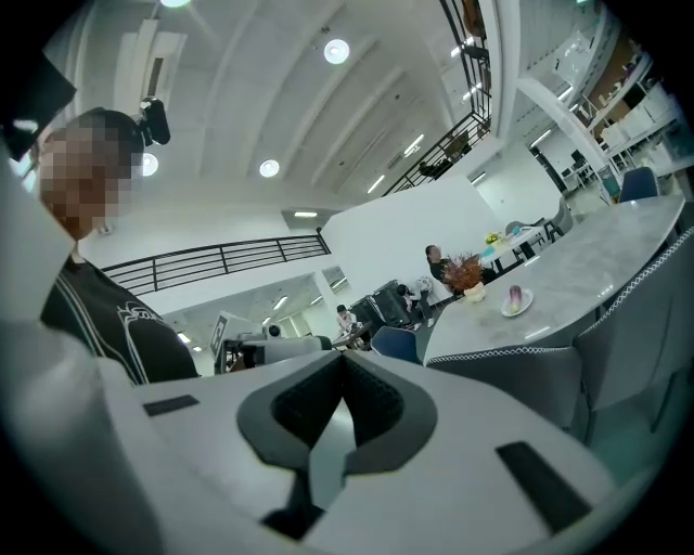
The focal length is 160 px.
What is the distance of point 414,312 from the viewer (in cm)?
329.1

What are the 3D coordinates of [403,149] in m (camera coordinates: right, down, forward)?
(2.902, -6.190, 6.677)

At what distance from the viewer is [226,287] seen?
10.312 ft

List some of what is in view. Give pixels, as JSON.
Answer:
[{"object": "eggplant", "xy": [515, 295]}]

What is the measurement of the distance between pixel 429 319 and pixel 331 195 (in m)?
7.064

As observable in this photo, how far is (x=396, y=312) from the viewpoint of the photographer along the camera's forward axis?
362.8 cm

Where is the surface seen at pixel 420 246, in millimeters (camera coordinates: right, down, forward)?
(1745, -645, 3587)

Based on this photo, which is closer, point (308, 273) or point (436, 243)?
point (436, 243)

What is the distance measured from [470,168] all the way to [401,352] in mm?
5415

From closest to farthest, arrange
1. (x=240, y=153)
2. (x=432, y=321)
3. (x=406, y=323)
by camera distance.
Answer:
1. (x=432, y=321)
2. (x=406, y=323)
3. (x=240, y=153)

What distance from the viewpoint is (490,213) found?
2.455 metres

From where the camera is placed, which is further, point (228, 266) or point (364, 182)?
point (364, 182)

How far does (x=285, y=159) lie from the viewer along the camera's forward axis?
17.027 ft

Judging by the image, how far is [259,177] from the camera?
5.372 metres

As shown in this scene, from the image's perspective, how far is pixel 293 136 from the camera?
453.6 cm

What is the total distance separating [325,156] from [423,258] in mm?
5691

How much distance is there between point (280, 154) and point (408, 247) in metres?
5.510

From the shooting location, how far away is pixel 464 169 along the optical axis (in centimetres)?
364.4
